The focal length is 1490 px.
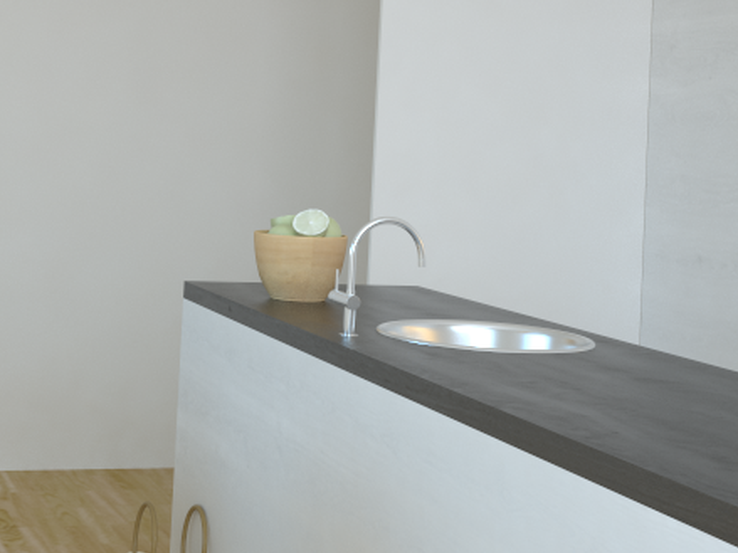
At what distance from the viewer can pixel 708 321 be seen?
4.69 metres

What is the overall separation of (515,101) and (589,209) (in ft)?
1.43

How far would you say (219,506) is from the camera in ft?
10.6

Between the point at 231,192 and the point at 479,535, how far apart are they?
3.88 meters

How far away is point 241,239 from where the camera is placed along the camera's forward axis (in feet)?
19.4

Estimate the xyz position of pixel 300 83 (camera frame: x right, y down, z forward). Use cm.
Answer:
(-27, -77, 593)

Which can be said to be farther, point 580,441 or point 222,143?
point 222,143

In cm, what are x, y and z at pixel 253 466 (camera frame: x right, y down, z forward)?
(-23, 37, 302)

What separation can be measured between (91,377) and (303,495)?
312 centimetres

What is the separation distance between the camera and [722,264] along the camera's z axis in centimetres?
463

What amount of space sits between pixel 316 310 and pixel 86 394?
9.32 feet

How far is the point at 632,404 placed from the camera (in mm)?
2177

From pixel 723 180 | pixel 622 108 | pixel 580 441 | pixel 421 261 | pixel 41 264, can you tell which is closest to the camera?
pixel 580 441

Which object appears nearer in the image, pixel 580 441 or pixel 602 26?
pixel 580 441

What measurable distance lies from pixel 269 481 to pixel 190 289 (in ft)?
2.25

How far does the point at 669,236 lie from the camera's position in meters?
4.87

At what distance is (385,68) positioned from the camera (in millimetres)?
4603

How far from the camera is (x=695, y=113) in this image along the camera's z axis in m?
4.74

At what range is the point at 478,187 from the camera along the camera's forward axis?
4.76m

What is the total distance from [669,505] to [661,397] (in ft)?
1.87

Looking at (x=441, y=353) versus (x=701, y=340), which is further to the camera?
(x=701, y=340)

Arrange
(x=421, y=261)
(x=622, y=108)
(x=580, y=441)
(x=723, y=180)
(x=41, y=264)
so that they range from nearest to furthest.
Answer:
1. (x=580, y=441)
2. (x=421, y=261)
3. (x=723, y=180)
4. (x=622, y=108)
5. (x=41, y=264)

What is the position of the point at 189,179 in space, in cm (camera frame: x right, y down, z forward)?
(-70, -38, 580)
